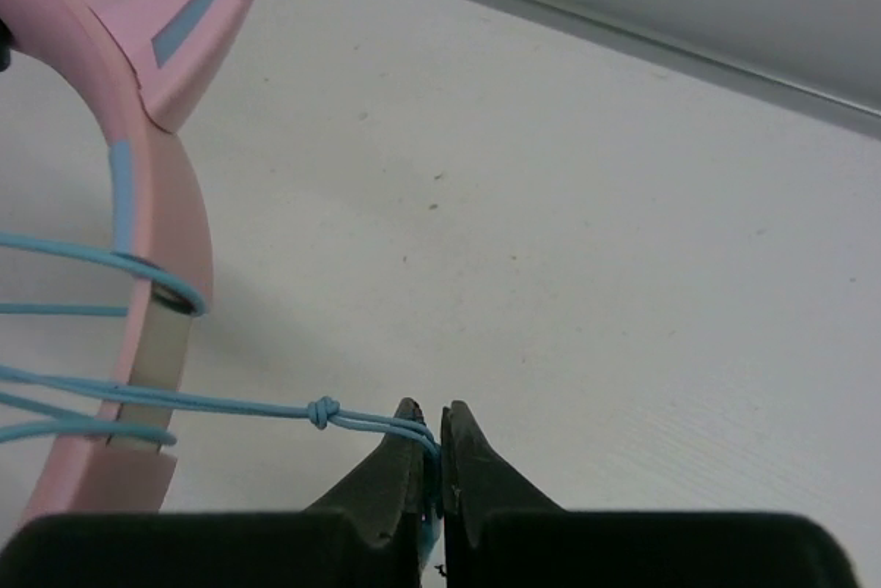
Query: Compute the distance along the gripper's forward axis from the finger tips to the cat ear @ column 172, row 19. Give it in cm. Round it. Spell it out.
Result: Four centimetres.
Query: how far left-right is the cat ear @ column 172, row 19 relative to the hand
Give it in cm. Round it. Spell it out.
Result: Five centimetres to the left.
